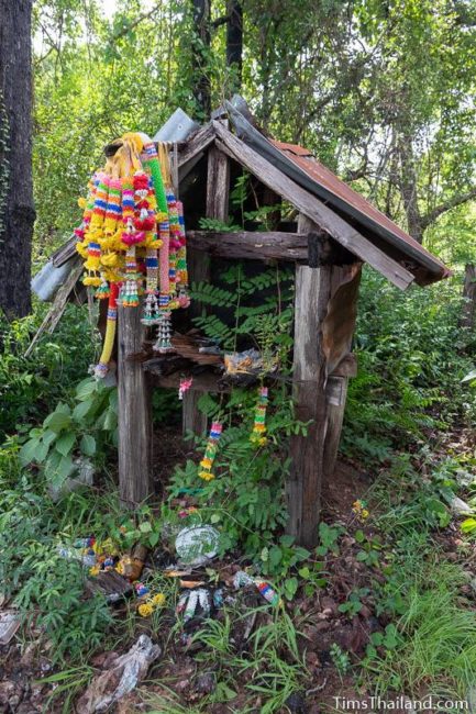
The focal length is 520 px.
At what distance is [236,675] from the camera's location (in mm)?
2449

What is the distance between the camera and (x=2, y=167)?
420 cm

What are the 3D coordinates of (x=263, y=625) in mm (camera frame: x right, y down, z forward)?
(129, 1374, 2654)

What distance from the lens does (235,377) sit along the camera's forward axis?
2.82 m

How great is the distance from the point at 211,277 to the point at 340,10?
17.0 ft

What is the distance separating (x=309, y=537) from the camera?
9.98 ft

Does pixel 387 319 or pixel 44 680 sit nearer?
pixel 44 680

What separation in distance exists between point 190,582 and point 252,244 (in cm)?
187

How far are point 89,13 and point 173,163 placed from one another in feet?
23.0

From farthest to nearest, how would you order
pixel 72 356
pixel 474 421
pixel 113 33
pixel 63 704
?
1. pixel 113 33
2. pixel 474 421
3. pixel 72 356
4. pixel 63 704

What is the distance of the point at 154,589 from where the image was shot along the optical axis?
2842mm

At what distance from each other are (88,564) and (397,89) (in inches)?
298

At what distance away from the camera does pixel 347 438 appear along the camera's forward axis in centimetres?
437

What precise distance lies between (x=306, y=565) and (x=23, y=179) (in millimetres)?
3775

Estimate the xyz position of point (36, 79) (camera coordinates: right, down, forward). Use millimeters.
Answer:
(-3775, -5209, 9742)

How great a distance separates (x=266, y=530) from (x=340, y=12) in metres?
6.72

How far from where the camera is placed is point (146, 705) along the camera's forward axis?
7.57 feet

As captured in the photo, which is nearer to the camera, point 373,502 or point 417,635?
point 417,635

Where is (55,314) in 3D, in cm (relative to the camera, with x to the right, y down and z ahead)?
(-108, -25, 308)

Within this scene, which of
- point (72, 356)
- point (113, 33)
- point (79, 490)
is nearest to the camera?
point (79, 490)

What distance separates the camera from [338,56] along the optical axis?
23.7 ft

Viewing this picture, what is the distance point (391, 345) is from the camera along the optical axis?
5.73 meters

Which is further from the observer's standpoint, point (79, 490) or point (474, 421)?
point (474, 421)
